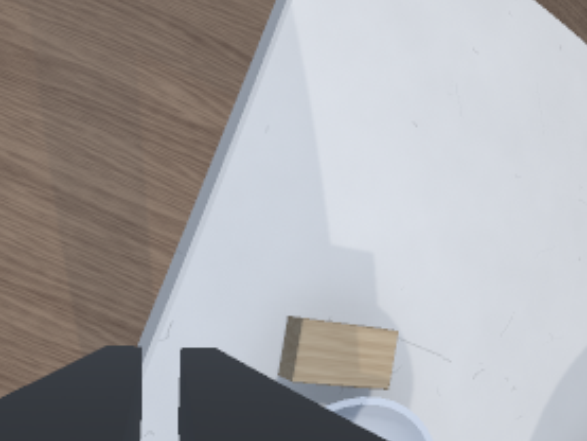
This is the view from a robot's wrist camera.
How far are the point at (92, 336) and the block at (338, 355) from each other? I need it in m. Roughly is fine. Leave out the unit. 0.70
How far are the point at (37, 314) and the point at (507, 416) from each other? I need it in m. Roughly is fine. Leave out the unit. 0.73
How far are the point at (410, 213) and the point at (179, 90) from each other? I need it in m. Roughly is fine. Leave out the unit. 0.73
How far are the point at (121, 121) and the point at (183, 18) from each other? I need it in m. Roughly is fine. Leave out the unit. 0.22
